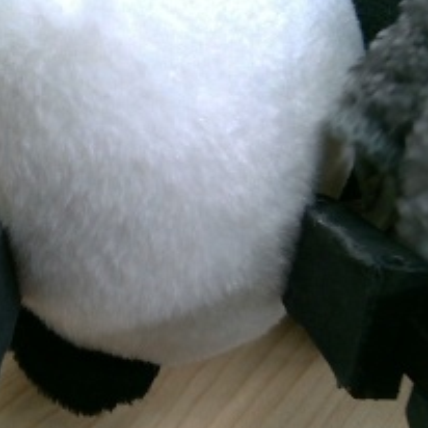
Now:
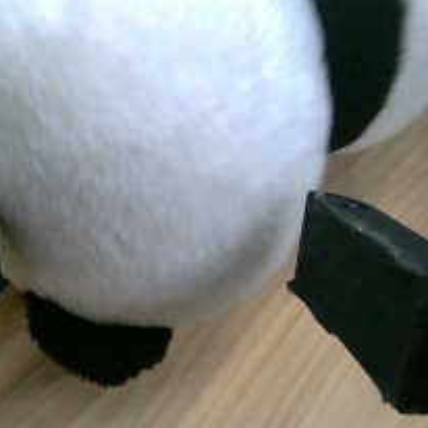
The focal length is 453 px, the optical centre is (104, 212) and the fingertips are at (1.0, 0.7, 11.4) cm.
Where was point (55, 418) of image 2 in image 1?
out of view
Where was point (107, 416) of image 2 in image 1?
out of view
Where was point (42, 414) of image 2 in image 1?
out of view
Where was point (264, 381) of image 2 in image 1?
[277, 422]
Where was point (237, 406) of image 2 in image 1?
out of view
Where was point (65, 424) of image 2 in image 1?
out of view
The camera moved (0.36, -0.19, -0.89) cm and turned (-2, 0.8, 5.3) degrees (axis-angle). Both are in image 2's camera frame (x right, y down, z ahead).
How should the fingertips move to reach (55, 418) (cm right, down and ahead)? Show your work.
Same point in image 1: out of view, so can't triangulate
Depth ~ 13.4 cm
Right of the camera = (x - centre x) * depth / focal length = (55 - 104) * 13.4 / 453 = -1.4 cm
Down from the camera = (y - centre y) * depth / focal length = (418 - 212) * 13.4 / 453 = 6.1 cm
Offset = (right, down, depth) - fingertips = (-1.4, 6.1, 13.4) - (1.0, 0.7, 11.4) = (-2.4, 5.4, 2.0) cm
Between the fingers? no
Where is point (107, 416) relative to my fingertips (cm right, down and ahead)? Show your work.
Same point in image 1: out of view, so can't triangulate
Depth ~ 13.8 cm
Right of the camera = (x - centre x) * depth / focal length = (107 - 104) * 13.8 / 453 = 0.1 cm
Down from the camera = (y - centre y) * depth / focal length = (416 - 212) * 13.8 / 453 = 6.2 cm
Offset = (right, down, depth) - fingertips = (0.1, 6.2, 13.8) - (1.0, 0.7, 11.4) = (-0.9, 5.5, 2.4) cm
Between the fingers? no
